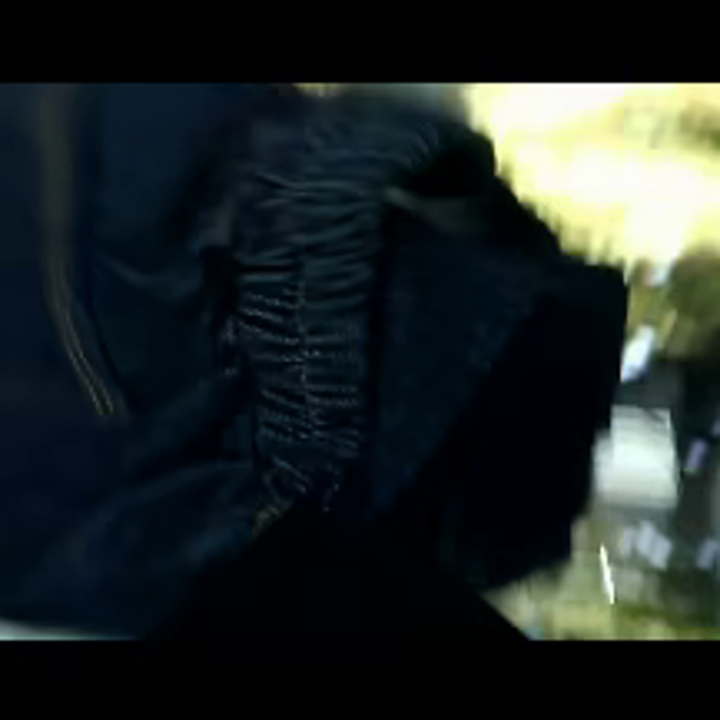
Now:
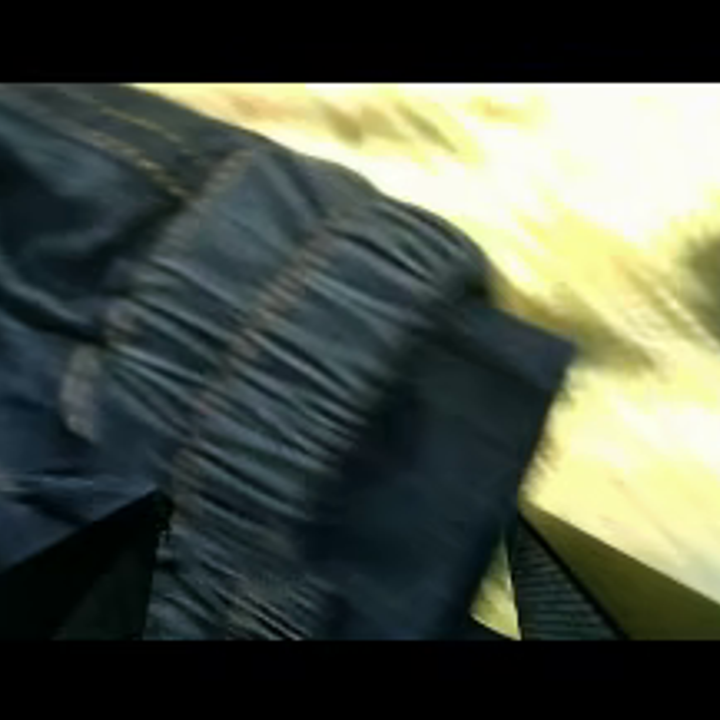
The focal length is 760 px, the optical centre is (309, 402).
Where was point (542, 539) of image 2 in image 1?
on the gripper
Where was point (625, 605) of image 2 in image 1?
on the gripper
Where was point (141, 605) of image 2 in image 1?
on the gripper
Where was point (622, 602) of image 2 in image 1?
on the gripper
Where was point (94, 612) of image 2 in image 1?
on the gripper
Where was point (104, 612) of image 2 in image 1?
on the gripper
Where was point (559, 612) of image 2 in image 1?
on the gripper
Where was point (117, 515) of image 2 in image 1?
on the gripper
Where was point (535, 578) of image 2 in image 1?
on the gripper
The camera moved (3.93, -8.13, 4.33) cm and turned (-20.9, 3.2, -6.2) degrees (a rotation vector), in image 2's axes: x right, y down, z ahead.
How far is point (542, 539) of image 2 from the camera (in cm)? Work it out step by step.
Same point in image 1: it moves with the camera, so can't triangulate
Estimated depth ≈ 13.5 cm
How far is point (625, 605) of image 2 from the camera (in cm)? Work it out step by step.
Same point in image 1: it moves with the camera, so can't triangulate
Estimated depth ≈ 10.9 cm
